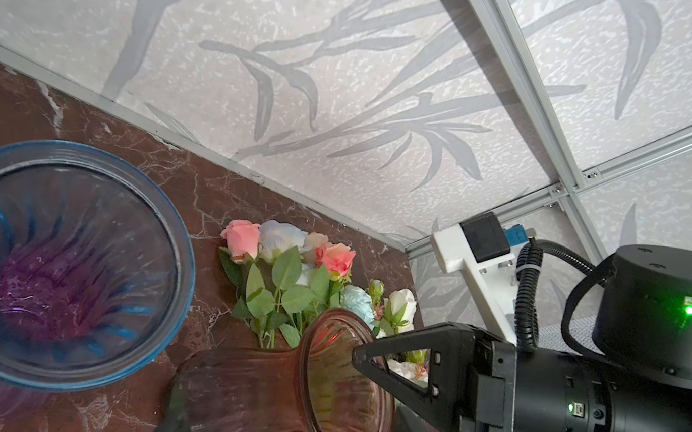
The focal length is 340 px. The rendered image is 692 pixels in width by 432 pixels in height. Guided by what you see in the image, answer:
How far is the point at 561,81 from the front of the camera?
58.5 cm

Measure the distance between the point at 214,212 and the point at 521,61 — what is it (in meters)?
0.444

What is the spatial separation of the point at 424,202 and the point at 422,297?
0.929 ft

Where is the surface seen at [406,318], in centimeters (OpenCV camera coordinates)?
(10.8, 18.5, 66.5)

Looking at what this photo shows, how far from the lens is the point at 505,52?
46.2 centimetres

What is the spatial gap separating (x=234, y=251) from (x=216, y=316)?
8.3 centimetres

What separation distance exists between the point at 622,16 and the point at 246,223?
21.45 inches

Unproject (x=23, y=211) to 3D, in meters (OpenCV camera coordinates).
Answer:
(-0.143, -0.002, 0.129)

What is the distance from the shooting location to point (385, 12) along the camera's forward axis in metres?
0.426

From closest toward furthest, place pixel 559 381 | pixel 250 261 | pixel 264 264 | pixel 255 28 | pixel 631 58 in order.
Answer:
1. pixel 559 381
2. pixel 255 28
3. pixel 250 261
4. pixel 264 264
5. pixel 631 58

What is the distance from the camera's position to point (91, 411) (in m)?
0.265

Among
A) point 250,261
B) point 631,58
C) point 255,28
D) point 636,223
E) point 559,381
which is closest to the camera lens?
point 559,381

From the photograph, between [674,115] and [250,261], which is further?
[674,115]

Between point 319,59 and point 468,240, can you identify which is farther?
point 319,59

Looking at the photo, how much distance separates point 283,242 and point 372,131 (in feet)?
0.789

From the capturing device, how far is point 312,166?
635 millimetres

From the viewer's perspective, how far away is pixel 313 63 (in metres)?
0.459

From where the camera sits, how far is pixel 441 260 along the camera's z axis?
26.8 centimetres

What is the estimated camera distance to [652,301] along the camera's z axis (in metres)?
0.212

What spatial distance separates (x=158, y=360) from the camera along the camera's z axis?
1.084ft

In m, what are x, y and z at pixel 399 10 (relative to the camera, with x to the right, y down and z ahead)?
(0.058, -0.226, 0.429)

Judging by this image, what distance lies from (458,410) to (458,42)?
16.61 inches

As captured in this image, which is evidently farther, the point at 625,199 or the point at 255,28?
the point at 625,199
